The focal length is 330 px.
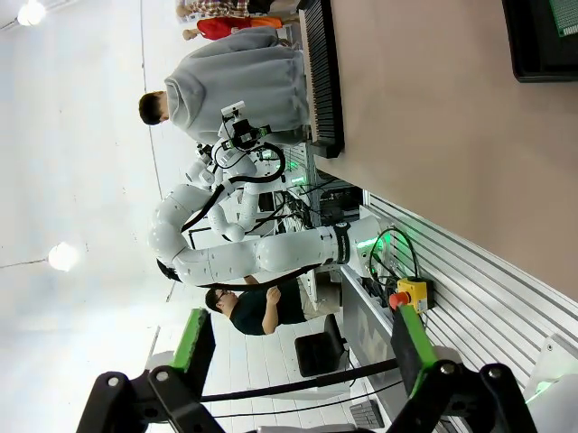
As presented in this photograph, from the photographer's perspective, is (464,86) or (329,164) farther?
(329,164)

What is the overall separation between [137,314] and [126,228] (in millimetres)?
1565

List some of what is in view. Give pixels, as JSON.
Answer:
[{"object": "PCB", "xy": [567, 13]}]

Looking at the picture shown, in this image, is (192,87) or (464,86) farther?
(192,87)

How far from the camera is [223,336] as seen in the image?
3.878 metres

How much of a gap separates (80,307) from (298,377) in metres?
3.685

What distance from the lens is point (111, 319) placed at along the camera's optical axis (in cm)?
411.7

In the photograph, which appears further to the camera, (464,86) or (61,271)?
(61,271)

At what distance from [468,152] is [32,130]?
588.3cm

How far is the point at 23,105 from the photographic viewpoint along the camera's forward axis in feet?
12.279

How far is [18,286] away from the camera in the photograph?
4.313m

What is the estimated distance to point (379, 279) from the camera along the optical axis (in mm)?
973

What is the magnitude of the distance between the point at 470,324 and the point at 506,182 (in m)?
0.419

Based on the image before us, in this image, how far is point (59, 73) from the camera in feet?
12.494

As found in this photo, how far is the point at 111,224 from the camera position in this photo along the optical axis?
4927 mm

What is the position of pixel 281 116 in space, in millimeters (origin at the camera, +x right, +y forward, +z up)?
(-43, 1542, 523)

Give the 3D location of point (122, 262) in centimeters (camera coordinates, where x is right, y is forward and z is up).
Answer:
(-296.8, 521.1, -68.9)

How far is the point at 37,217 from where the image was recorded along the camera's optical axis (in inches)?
174.07
